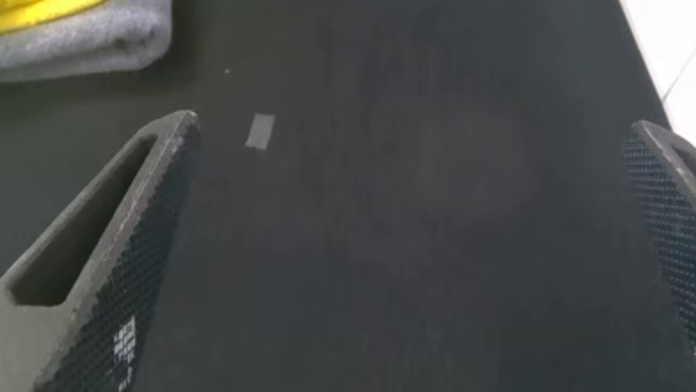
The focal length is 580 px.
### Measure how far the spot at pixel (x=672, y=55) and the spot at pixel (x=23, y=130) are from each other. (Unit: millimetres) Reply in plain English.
The spot at pixel (x=672, y=55) and the spot at pixel (x=23, y=130) sit about 479 mm from each other.

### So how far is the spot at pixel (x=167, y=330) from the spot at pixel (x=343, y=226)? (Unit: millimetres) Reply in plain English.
The spot at pixel (x=167, y=330) and the spot at pixel (x=343, y=226) are 114 mm apart.

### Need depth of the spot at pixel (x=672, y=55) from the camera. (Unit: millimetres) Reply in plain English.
The estimated depth of the spot at pixel (x=672, y=55) from the camera is 438 mm.

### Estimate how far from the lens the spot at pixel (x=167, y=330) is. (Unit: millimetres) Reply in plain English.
The spot at pixel (x=167, y=330) has a depth from the camera of 310 mm.

